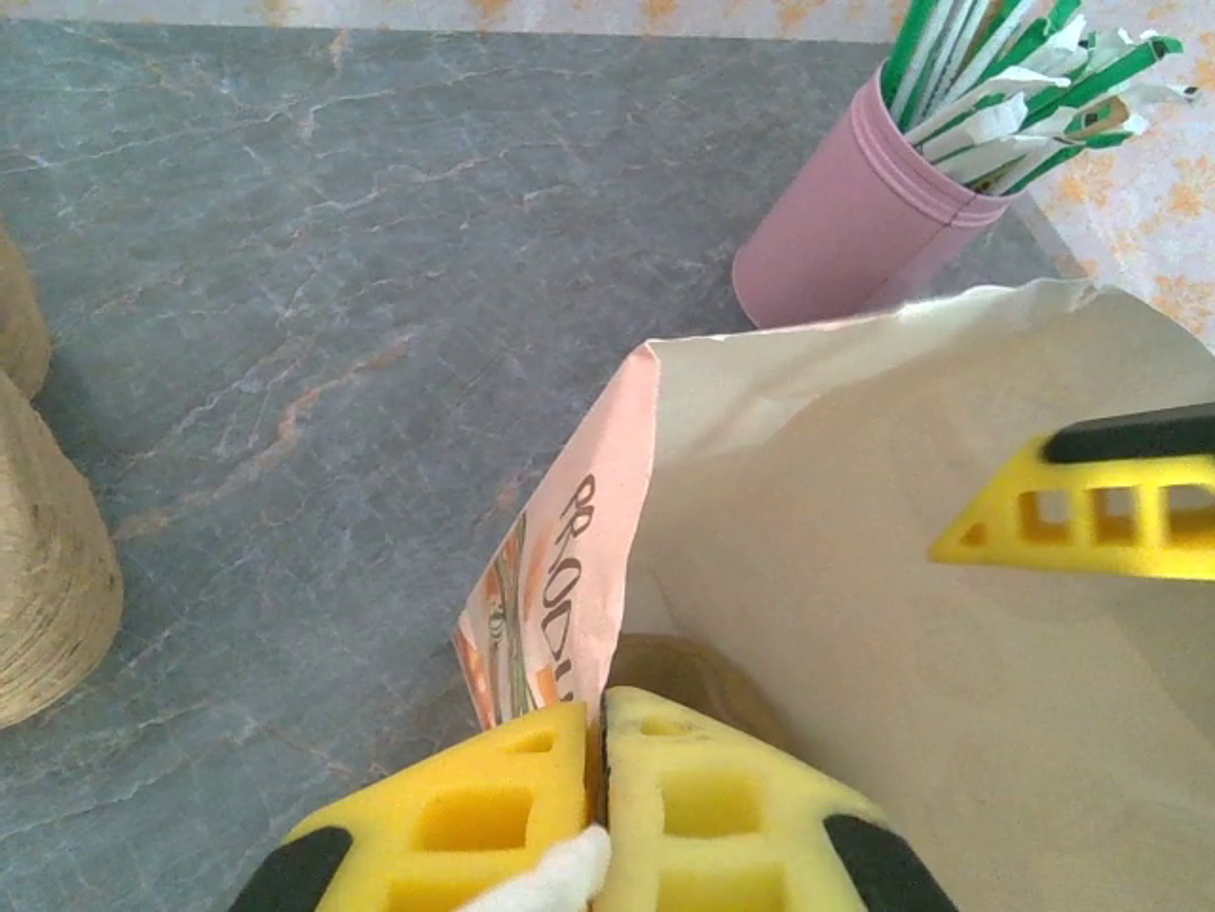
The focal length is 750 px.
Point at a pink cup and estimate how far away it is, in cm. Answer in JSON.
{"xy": [870, 219], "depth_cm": 40.5}
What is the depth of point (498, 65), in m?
0.525
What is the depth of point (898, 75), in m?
0.397
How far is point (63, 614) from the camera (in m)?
0.215
